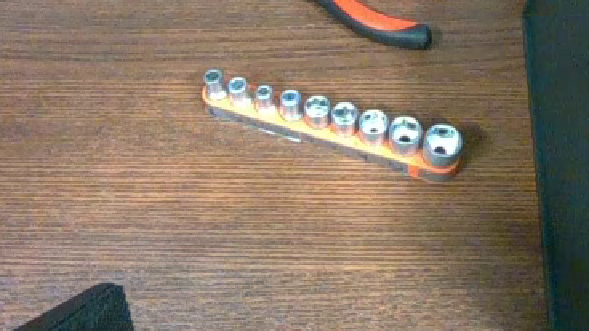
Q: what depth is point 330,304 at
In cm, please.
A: approx. 20.5cm
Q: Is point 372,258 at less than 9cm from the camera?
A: no
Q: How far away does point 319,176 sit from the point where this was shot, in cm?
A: approx. 23.3cm
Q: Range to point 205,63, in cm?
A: approx. 27.3cm
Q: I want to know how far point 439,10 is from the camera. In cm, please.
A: approx. 27.3cm
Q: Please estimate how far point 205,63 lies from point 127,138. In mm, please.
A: approx. 54mm
